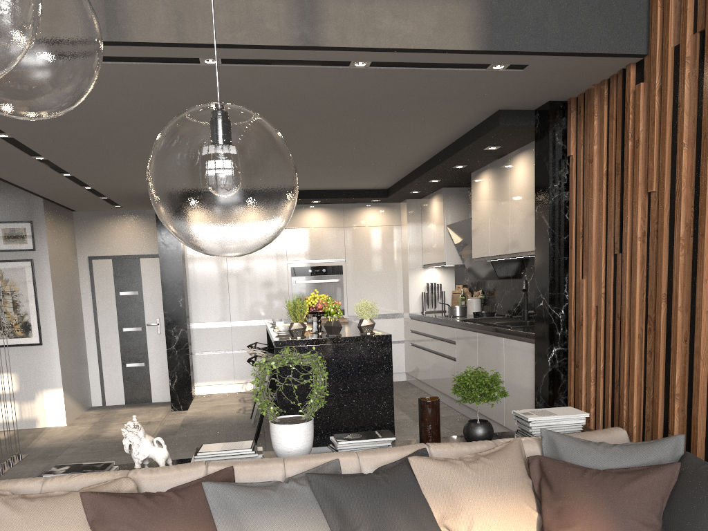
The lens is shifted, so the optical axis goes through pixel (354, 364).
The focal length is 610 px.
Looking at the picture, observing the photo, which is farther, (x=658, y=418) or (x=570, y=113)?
(x=570, y=113)

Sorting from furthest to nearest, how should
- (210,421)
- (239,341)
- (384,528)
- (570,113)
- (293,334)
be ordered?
(239,341)
(210,421)
(293,334)
(570,113)
(384,528)

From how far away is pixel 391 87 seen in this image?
3.44 metres

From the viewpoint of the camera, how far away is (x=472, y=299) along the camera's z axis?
6.71 metres

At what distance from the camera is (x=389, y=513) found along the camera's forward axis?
2.31m

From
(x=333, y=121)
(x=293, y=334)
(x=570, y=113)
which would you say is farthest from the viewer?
(x=293, y=334)

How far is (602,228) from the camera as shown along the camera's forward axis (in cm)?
355

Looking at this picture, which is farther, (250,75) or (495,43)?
(250,75)

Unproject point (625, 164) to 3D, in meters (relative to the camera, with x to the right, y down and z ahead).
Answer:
(1.47, -1.09, 3.29)

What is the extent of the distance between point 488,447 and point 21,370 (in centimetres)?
624

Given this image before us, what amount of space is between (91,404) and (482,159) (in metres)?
6.19

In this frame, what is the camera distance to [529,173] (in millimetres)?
4577

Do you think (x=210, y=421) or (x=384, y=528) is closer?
(x=384, y=528)

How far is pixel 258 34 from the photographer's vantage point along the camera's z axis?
2.75 m

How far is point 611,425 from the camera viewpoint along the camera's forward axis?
362 centimetres

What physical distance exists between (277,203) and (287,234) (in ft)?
22.2

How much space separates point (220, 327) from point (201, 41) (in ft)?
16.4

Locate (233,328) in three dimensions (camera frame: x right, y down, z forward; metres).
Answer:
(-1.50, -0.45, 7.55)

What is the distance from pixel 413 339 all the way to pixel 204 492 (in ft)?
17.5

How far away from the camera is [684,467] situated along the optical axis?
242 centimetres

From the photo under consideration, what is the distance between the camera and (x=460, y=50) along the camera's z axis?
2917 mm

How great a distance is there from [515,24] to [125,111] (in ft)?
7.58

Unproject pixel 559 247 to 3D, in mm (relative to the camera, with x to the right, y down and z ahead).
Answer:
(1345, -764, 3958)
